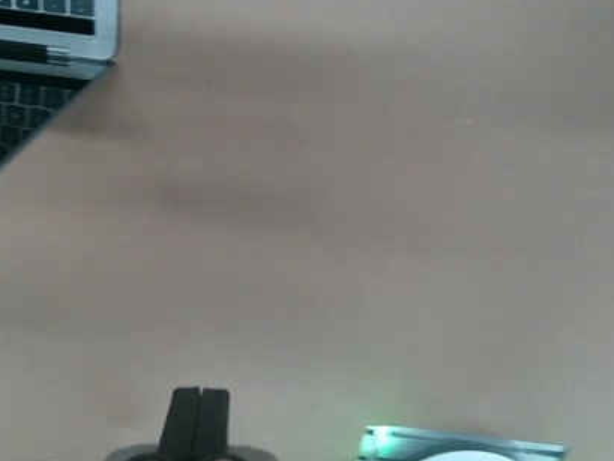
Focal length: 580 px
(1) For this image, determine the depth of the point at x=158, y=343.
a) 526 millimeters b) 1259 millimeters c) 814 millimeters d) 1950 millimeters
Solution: a
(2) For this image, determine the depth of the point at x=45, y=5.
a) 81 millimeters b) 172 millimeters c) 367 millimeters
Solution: c
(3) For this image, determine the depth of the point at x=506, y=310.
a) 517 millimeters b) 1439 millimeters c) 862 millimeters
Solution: a
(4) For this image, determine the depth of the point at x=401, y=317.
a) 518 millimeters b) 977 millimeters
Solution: a
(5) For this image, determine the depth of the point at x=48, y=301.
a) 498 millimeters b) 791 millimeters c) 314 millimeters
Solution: a
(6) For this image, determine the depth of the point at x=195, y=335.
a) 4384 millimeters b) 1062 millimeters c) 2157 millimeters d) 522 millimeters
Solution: d
